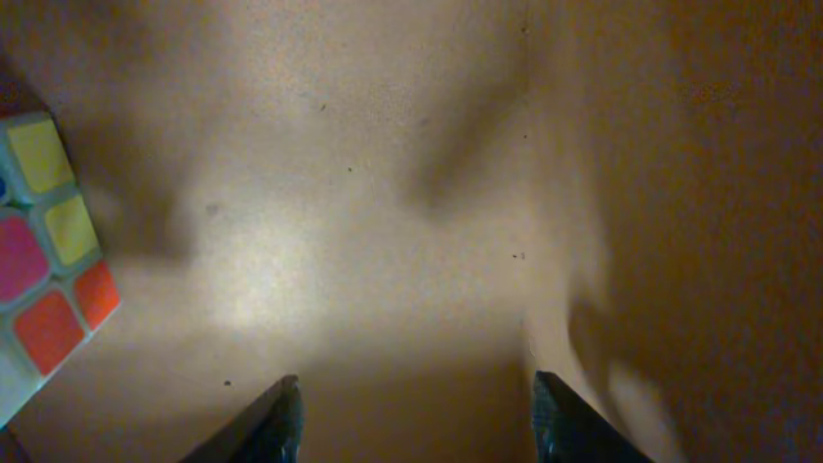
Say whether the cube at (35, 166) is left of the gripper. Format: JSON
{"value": true}
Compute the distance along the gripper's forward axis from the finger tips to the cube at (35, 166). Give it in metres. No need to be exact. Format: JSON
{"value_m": 0.02}
